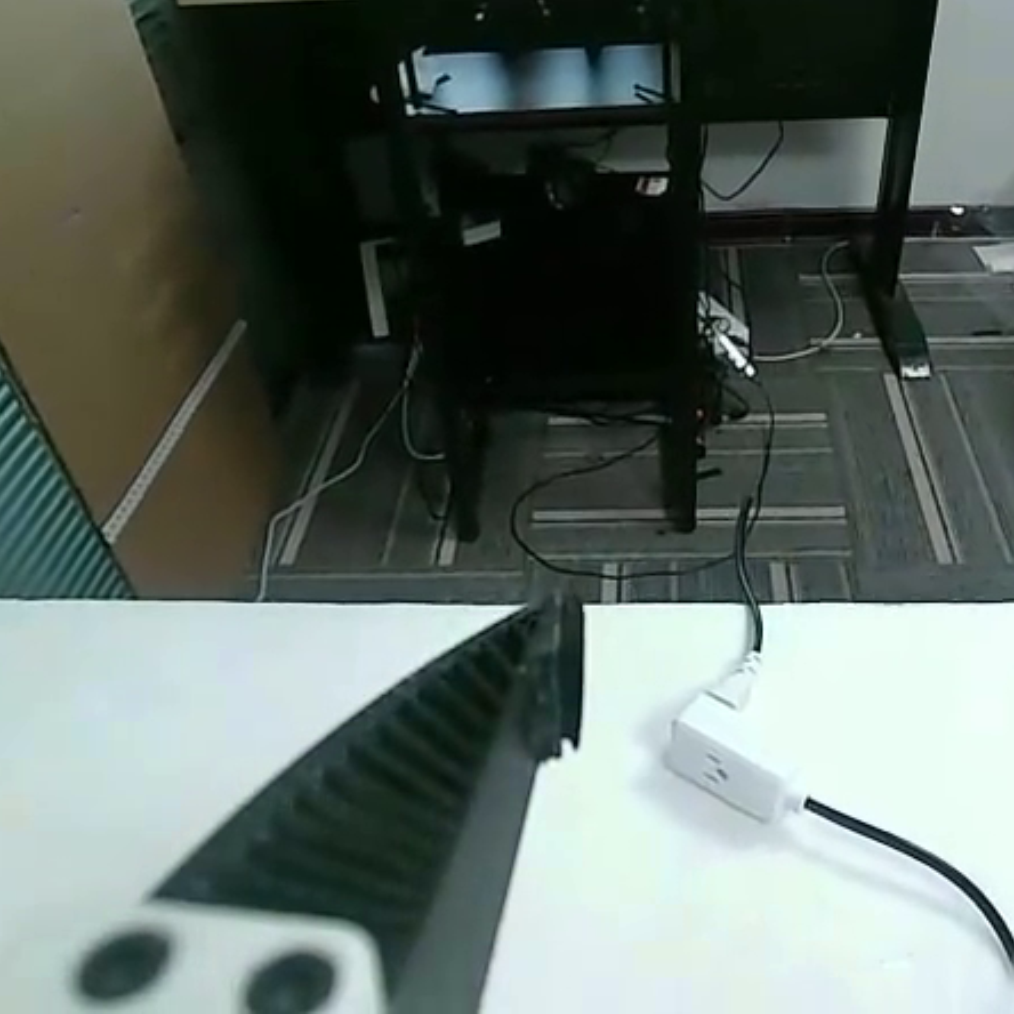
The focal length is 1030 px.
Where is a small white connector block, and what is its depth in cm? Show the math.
Position in the image: (718, 750)
Edges: (677, 722), (798, 803)
Span in the image = √((798 − 677)² + (803 − 722)²) = 146 px
Physical span ≈ 5.3 cm
Depth = focal length × physical span ÷ span in the image = 1030 × 5.3 ÷ 146 = 37.4 cm
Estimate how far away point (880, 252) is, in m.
1.890
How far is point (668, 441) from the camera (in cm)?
149.2
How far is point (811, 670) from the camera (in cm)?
44.0
